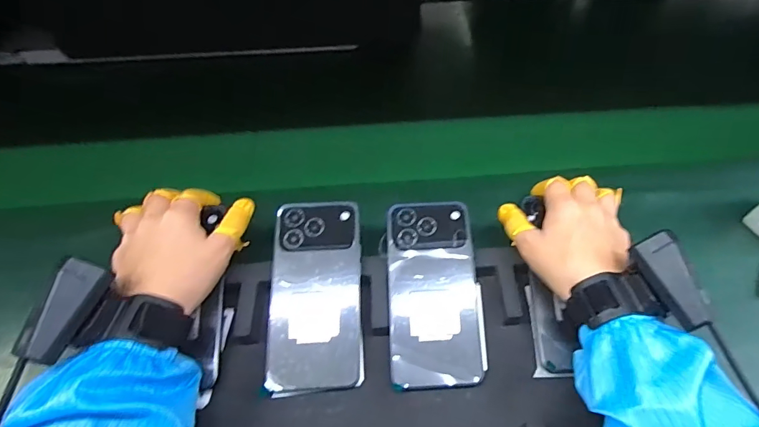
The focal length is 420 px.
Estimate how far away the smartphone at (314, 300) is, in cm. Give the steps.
Edges: (309, 203), (314, 392)
Real size across the line of sight ≈ 16.5 cm
Size in the image = √((314 − 309)² + (392 − 203)²) = 189 px
Depth = focal length × real size ÷ size in the image = 420 × 16.5 ÷ 189 = 36.7 cm
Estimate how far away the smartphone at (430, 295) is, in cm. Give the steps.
Edges: (435, 202), (442, 388)
Real size across the line of sight ≈ 16.1 cm
Size in the image = √((442 − 435)² + (388 − 202)²) = 186 px
Depth = focal length × real size ÷ size in the image = 420 × 16.1 ÷ 186 = 36.4 cm
